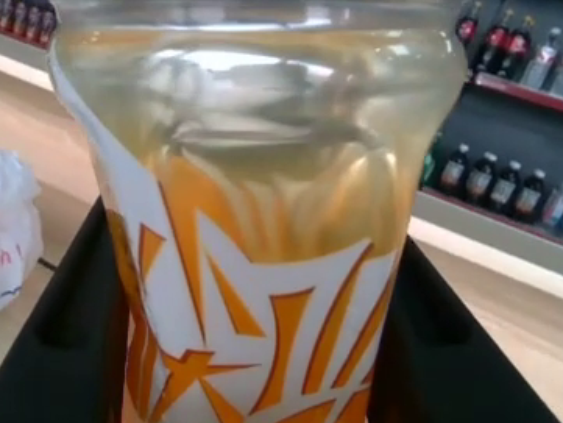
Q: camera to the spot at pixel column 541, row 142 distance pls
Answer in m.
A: 2.004 metres
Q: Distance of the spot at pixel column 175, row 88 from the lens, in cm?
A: 6.7 centimetres
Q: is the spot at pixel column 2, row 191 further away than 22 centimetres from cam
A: yes
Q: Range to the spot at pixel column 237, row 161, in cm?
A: 7.0 centimetres
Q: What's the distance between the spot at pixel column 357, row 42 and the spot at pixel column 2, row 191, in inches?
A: 16.5 inches
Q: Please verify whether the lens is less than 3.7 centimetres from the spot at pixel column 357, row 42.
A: no
